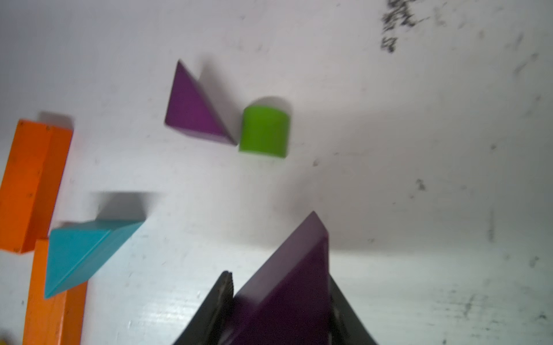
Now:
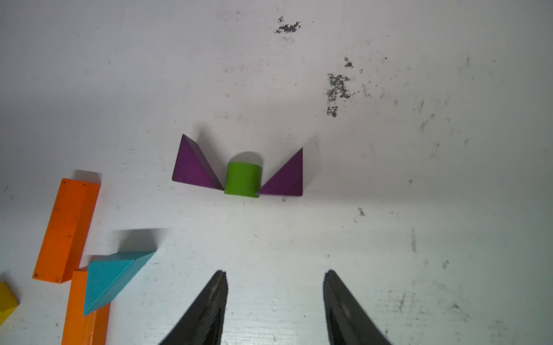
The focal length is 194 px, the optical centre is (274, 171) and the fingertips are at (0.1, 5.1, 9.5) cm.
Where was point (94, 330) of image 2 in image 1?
[65, 314]
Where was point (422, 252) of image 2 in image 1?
[502, 244]
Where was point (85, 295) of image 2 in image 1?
[47, 273]
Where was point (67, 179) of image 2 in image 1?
[26, 121]
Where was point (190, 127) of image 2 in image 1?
[191, 59]
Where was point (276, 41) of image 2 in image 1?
out of view
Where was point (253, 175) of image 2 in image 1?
[277, 126]
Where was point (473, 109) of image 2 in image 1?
out of view
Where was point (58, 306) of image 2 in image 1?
[22, 280]
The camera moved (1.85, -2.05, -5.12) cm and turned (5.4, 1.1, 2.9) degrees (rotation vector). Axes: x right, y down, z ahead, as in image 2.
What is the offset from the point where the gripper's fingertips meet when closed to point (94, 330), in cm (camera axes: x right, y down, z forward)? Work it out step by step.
In image 1: (65, 314)
Lens distortion: small
With the camera's turn undone = (65, 314) rotated by (-5.4, -1.1, -2.9) degrees = (47, 360)
Parallax in x = 47 - 94 = -47 px
Pixels from centre = 47 - 274 = -227 px
Depth = (focal length * move right - pixels from centre * move ahead) / parallax = (194 * 1.85 - (-227) * (-5.12)) / (-47) = (358.9 - 1162.24) / (-47) = -803.34 / (-47) = 17.1 cm
Right of the camera ~ -15.9 cm
Down from the camera ~ 13.2 cm
Offset = (right, down, depth) - fingertips = (-15.9, 13.2, 17.1) - (0.1, 5.1, 9.5) = (-16.0, 8.1, 7.6) cm
Between the fingers? no
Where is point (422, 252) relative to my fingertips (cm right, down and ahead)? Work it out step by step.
In image 1: (502, 244)
Lens distortion: small
With the camera's turn undone = (502, 244) rotated by (-5.4, -1.1, -2.9) degrees = (506, 252)
Parallax in x = 506 - 422 = 84 px
Pixels from centre = 506 - 274 = 232 px
Depth = (focal length * move right - pixels from centre * move ahead) / parallax = (194 * 1.85 - 232 * (-5.12)) / 84 = (358.9 - (-1187.84)) / 84 = 1546.74 / 84 = 18.4 cm
Right of the camera ~ 14.1 cm
Down from the camera ~ 7.3 cm
Offset = (right, down, depth) - fingertips = (14.1, 7.3, 18.4) - (0.1, 5.1, 9.5) = (14.0, 2.2, 8.9) cm
Between the fingers? no
